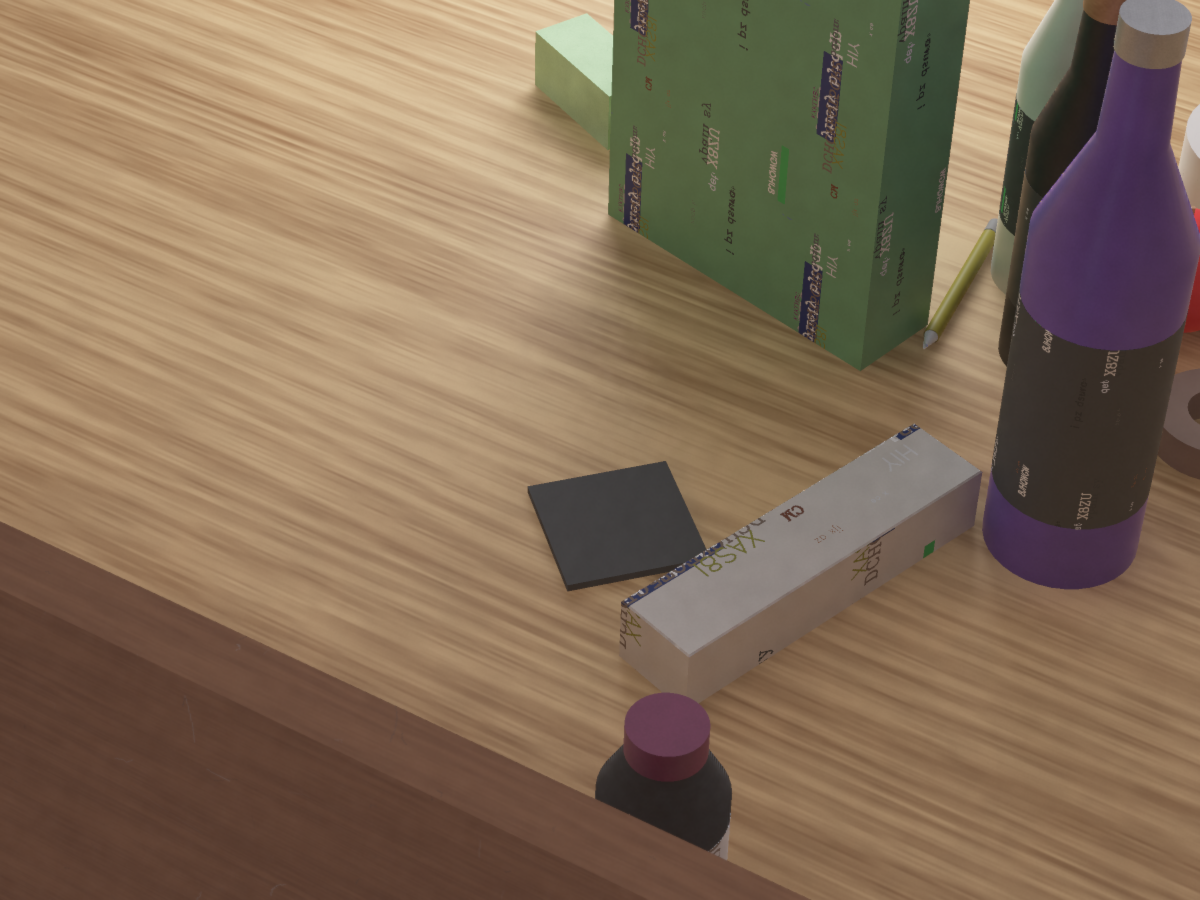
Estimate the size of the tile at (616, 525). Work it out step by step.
Physical size ≈ 7.2 cm
Edges: (546, 539), (688, 511)
Size in pixels = √((688 − 546)² + (539 − 511)²) = 145 px
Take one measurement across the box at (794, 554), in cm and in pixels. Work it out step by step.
Physical size ≈ 5.7 cm
Edges: (769, 512), (832, 616)
Size in pixels = √((832 − 769)² + (616 − 512)²) = 122 px
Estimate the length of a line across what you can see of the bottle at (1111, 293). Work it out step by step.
Physical size ≈ 7.4 cm
Edges: (1021, 278), (1188, 306)
Size in pixels = √((1188 − 1021)² + (306 − 278)²) = 169 px
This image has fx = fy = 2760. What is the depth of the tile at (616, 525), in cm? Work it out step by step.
Distance from the camera = focal length × physical size ÷ size in pixels = 2760 × 7.2 ÷ 145 = 137.0 cm
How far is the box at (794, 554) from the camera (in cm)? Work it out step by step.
Distance from the camera = focal length × physical size ÷ size in pixels = 2760 × 5.7 ÷ 122 = 129.0 cm
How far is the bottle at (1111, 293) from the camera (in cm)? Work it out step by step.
Distance from the camera = focal length × physical size ÷ size in pixels = 2760 × 7.4 ÷ 169 = 120.9 cm
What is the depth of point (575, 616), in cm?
130.6
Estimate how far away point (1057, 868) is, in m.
1.199
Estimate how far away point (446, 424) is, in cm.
140.5
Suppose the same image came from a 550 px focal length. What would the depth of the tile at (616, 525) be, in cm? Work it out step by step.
Distance from the camera = focal length × physical size ÷ size in pixels = 550 × 7.2 ÷ 145 = 27.3 cm
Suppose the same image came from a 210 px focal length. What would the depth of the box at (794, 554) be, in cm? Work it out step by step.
Distance from the camera = focal length × physical size ÷ size in pixels = 210 × 5.7 ÷ 122 = 9.8 cm
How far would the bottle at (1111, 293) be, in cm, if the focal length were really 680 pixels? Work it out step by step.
Distance from the camera = focal length × physical size ÷ size in pixels = 680 × 7.4 ÷ 169 = 29.8 cm
